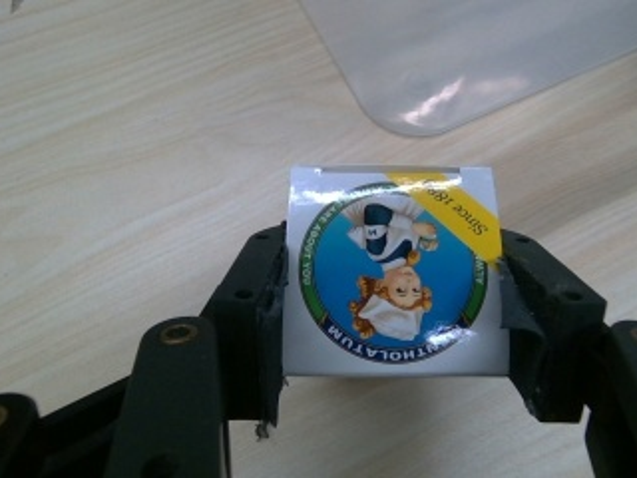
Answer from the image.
Using depth, how far is the spot at (148, 46) from the spot at (275, 38), in inches? Number only.
2.5
I need to know: is the spot at (112, 365) nearer the camera than the spot at (275, 38) is? (Y/N)
Y.
How far is the spot at (100, 206) to the spot at (504, 134), in inches? Number only.
7.1
Depth reading at the spot at (100, 206), in inches? Number only.
7.7
Judging by depth only, is the spot at (504, 134) nearer to the viewer than the spot at (148, 46)? (Y/N)
Y.
Compute the norm of the vector from the spot at (112, 365) to the spot at (574, 40). Answer in inches. Number only.
9.9
What's the depth of the spot at (440, 34) in this frame, in inches? Number only.
8.2
Depth to the spot at (574, 40), please. Answer in inches. Number only.
7.9
